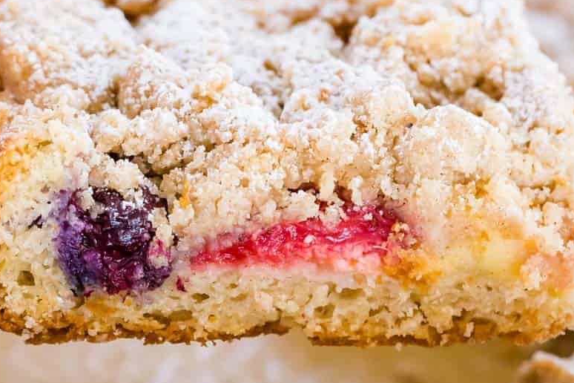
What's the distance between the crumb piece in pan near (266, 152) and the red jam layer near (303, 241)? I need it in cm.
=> approx. 1 centimeter
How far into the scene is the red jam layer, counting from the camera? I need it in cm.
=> approx. 30 centimeters
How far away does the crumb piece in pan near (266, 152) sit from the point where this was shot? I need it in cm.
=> approx. 30 centimeters
